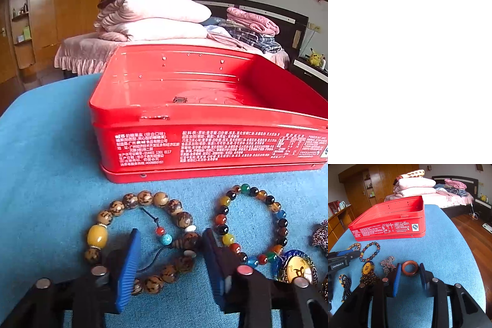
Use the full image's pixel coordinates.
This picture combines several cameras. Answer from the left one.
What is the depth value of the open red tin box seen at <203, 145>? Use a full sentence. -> The camera sees the open red tin box seen at <203, 145> at a depth of 13.7 centimetres.
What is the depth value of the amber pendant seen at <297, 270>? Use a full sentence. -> The camera sees the amber pendant seen at <297, 270> at a depth of 9.3 centimetres.
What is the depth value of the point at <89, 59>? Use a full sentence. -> The camera sees the point at <89, 59> at a depth of 115.7 centimetres.
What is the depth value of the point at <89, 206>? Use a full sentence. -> The camera sees the point at <89, 206> at a depth of 14.0 centimetres.
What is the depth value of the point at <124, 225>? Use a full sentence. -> The camera sees the point at <124, 225> at a depth of 12.9 centimetres.
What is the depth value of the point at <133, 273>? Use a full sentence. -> The camera sees the point at <133, 273> at a depth of 8.6 centimetres.
